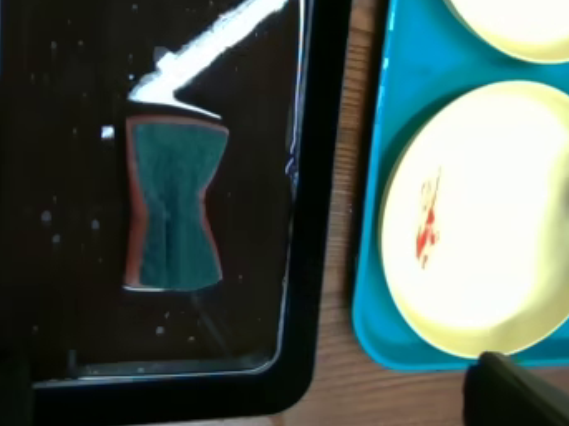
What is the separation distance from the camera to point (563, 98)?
371 mm

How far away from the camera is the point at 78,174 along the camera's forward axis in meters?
0.284

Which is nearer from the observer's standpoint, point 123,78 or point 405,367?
point 123,78

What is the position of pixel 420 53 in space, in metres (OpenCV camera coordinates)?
(0.086, -0.101, 0.342)

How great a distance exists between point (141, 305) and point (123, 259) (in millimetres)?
30

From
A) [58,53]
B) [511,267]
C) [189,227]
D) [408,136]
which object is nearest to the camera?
[58,53]

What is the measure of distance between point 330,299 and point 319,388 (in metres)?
0.061

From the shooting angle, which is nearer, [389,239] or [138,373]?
[138,373]

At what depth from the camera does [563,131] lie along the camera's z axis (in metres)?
0.387

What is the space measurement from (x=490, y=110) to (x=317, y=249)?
0.151m

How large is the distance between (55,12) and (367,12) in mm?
180

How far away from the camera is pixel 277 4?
0.304m

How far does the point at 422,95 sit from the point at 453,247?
0.106 m

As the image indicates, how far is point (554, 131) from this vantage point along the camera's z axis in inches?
15.13

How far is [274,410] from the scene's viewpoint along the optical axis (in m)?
0.339

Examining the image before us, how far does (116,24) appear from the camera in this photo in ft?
0.906

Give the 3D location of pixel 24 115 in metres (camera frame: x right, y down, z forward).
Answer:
(-0.135, -0.051, 0.268)

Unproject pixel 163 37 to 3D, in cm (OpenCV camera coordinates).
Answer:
(-6.6, -9.6, 28.6)

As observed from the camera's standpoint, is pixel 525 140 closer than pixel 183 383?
No

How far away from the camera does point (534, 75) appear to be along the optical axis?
0.376 m

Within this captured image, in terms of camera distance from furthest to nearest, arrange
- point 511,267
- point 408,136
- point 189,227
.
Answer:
point 511,267 > point 408,136 > point 189,227

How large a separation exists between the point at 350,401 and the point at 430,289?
0.093 metres

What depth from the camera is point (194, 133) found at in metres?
0.301
